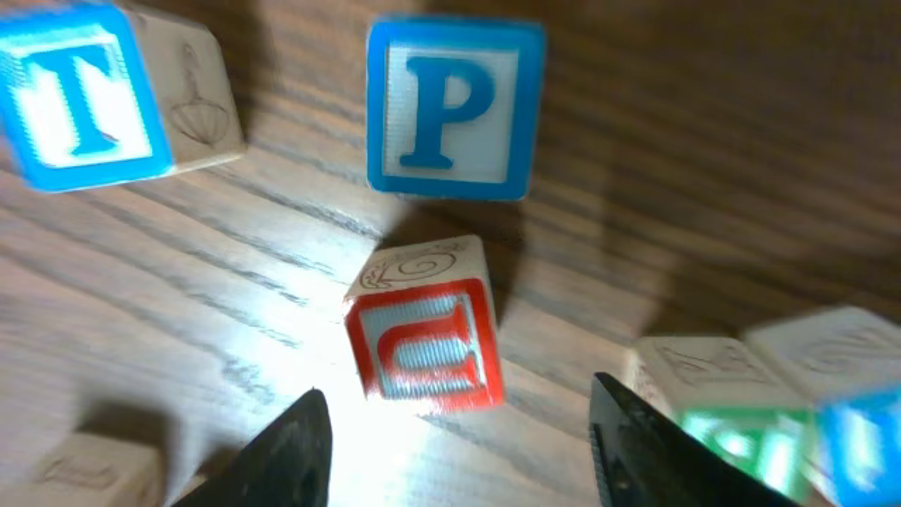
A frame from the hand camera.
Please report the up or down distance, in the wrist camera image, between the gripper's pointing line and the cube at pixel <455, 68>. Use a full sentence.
The end-effector-frame vertical offset from the gripper line to the cube at pixel <455, 68> comes out to 67 millimetres up.
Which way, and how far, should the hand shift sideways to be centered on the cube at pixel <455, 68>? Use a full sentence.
Seen from the wrist camera, the cube at pixel <455, 68> is offset from the fingertips by 2 millimetres to the right.
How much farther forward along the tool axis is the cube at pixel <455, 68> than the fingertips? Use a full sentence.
Along where the gripper points, the separation between its tips and the cube at pixel <455, 68> is 12 millimetres.
